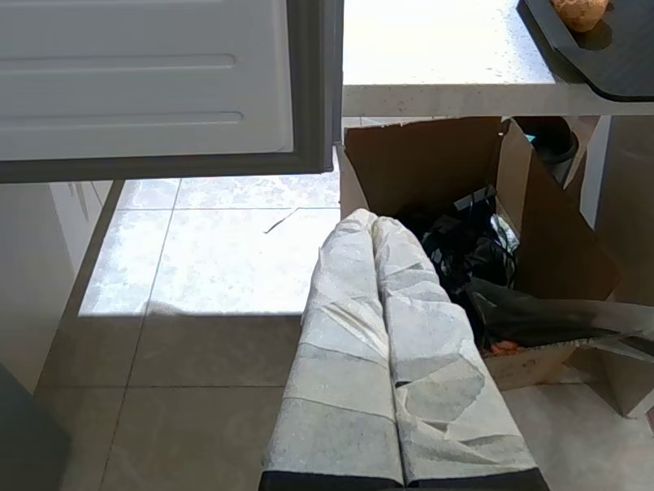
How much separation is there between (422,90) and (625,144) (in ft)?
2.298

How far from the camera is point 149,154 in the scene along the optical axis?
1.580ft

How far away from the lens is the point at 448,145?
127.7 centimetres

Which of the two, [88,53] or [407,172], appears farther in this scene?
[407,172]

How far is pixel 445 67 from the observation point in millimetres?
569

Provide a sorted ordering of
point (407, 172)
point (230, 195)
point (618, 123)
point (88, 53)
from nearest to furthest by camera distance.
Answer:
point (88, 53), point (618, 123), point (407, 172), point (230, 195)

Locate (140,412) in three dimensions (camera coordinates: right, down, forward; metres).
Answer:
(-0.409, 0.364, 1.150)

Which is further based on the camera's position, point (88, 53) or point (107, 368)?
point (107, 368)

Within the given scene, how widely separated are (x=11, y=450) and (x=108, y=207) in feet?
2.548

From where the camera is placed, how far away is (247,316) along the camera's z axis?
1320mm

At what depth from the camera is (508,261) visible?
1.290 metres

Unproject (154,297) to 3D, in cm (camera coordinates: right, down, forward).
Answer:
(-44.3, 13.1, 136.1)

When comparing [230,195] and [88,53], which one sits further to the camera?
[230,195]

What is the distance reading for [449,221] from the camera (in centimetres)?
131.8

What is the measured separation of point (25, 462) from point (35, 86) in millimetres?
769

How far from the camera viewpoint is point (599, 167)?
1.142 meters

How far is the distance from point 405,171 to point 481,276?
1.036ft

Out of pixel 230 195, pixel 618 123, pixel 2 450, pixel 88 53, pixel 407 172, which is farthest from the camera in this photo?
pixel 230 195

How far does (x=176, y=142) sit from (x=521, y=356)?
2.802ft

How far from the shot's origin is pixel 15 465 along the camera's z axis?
0.887 metres

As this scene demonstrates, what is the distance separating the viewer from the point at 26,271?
1091 millimetres

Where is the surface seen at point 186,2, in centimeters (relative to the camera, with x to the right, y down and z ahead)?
(-10.1, -17.5, 38.7)

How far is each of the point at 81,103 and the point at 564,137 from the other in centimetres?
99.4
